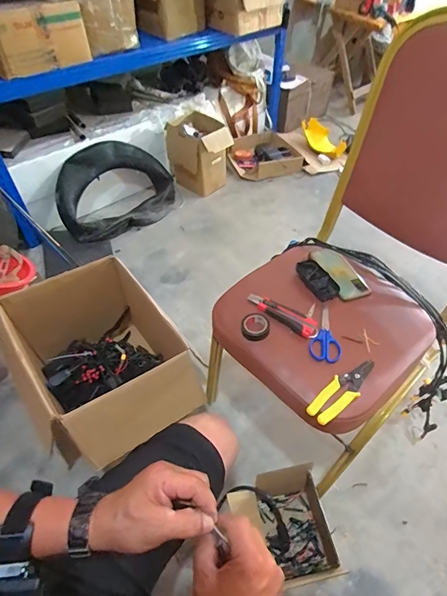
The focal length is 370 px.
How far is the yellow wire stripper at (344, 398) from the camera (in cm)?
65.2
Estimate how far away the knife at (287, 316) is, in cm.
74.0
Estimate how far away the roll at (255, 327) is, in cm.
71.3
